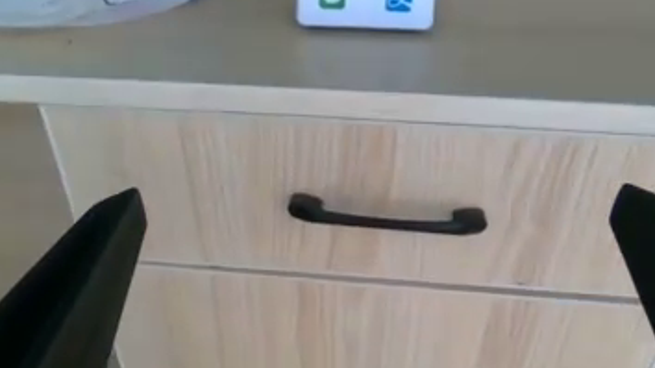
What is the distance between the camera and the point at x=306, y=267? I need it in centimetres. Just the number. 43.9
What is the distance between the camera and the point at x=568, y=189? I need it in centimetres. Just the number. 38.8
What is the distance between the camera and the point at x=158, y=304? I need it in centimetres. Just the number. 47.3
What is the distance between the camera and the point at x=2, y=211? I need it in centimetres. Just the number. 103.1
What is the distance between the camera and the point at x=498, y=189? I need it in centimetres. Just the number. 39.1
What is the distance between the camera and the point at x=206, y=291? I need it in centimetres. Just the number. 46.0
